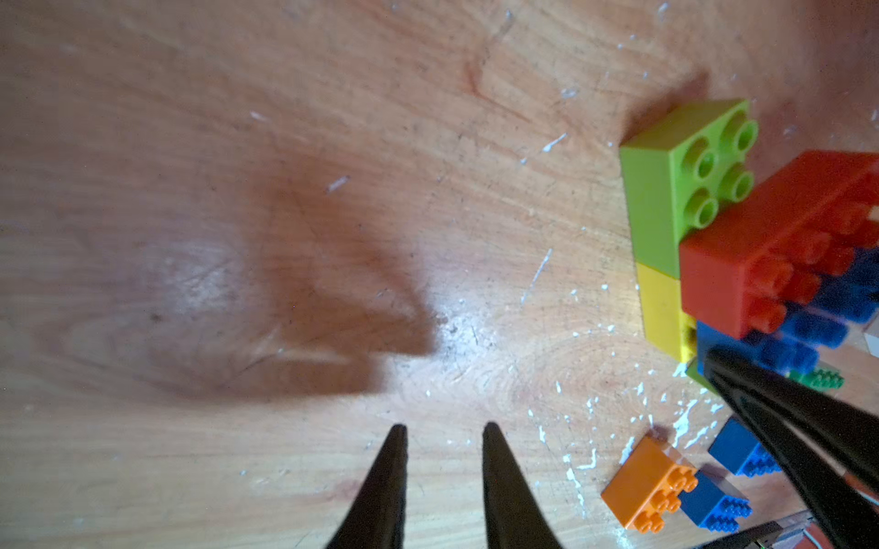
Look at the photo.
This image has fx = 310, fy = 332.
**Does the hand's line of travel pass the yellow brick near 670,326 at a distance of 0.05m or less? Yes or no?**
No

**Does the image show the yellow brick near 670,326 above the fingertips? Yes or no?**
Yes

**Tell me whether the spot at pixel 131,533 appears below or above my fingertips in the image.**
Below

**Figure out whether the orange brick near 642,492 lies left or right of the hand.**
Right

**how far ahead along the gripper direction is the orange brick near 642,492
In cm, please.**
Approx. 4.2cm

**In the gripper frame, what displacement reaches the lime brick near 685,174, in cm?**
Right by 7.7cm; up by 6.8cm; forward by 3.8cm

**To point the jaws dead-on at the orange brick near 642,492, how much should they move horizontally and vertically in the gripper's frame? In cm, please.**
Right by 11.7cm; down by 10.4cm

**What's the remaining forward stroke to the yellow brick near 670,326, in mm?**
Approx. 48mm

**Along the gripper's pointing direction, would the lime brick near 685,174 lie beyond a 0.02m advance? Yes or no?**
Yes

